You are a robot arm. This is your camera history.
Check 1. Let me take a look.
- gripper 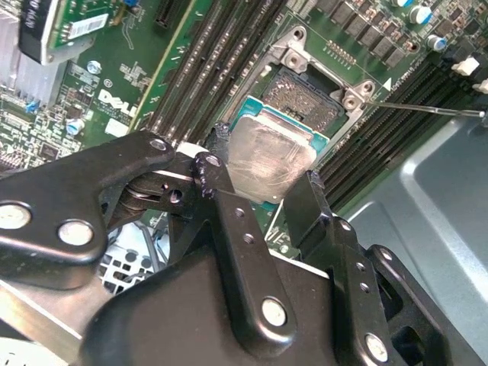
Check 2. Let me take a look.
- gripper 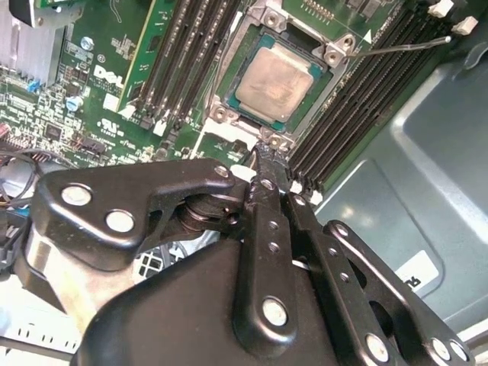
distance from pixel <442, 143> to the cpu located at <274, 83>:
110 mm.
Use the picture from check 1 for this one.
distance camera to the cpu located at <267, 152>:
142 mm.
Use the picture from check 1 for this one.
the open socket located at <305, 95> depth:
190 mm.
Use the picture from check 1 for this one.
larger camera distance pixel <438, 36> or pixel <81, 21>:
Pixel <438, 36>.
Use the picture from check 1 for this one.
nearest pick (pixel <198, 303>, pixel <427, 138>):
Pixel <198, 303>.
